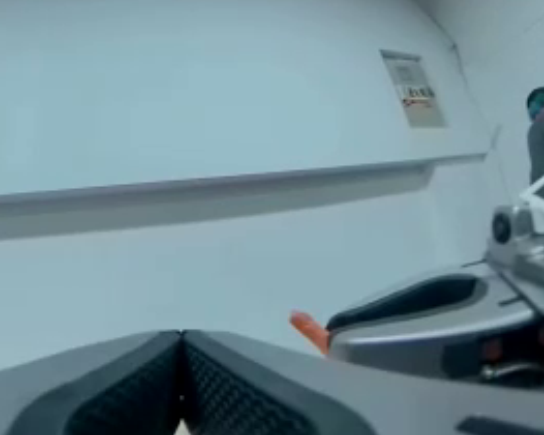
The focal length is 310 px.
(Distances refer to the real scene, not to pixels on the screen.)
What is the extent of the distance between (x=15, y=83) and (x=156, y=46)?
0.641 m

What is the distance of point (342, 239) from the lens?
5.072 feet

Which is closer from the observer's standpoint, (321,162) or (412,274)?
(321,162)

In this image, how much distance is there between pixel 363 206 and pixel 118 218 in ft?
3.839

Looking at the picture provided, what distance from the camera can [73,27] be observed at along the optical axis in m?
1.023

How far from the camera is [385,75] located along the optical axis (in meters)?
1.755

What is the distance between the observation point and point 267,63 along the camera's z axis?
4.617 feet

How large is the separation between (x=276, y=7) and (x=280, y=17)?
78mm

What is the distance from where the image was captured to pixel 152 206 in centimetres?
118.9

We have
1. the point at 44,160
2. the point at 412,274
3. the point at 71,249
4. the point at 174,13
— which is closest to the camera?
the point at 44,160

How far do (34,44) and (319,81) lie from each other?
1.375 metres

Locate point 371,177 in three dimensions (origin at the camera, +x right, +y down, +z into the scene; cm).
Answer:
(52.7, -20.3, 168.7)

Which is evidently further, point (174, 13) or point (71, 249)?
point (174, 13)

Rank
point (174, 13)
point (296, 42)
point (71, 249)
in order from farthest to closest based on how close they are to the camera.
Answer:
1. point (296, 42)
2. point (174, 13)
3. point (71, 249)

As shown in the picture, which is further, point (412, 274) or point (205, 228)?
point (412, 274)

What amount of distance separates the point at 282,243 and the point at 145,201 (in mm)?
617

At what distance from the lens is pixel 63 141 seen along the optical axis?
95.9cm

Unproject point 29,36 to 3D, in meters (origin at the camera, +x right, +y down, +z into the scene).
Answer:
(-1.011, -0.789, 0.930)

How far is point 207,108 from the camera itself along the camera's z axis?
123.4cm

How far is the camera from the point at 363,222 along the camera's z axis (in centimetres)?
161.5

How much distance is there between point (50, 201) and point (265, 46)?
48.80 inches

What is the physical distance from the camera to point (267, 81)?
1387mm

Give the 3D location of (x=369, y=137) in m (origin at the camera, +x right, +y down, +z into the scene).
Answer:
(0.501, -0.388, 1.588)
